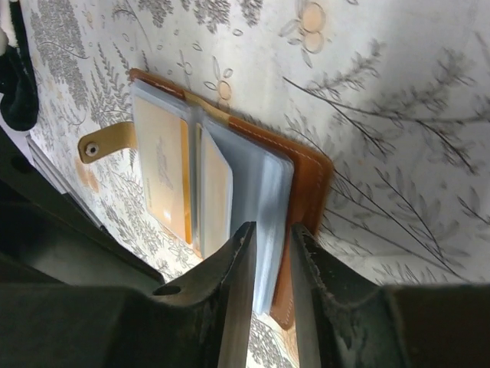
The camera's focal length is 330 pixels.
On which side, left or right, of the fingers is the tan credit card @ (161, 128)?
Left.
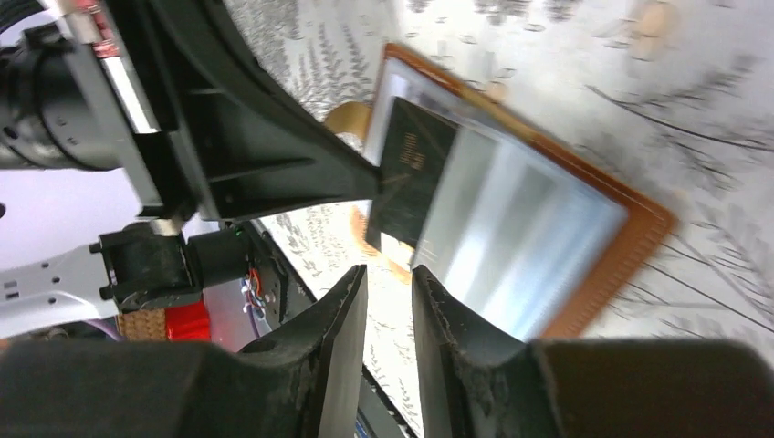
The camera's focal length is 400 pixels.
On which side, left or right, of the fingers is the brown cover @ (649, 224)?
Right.
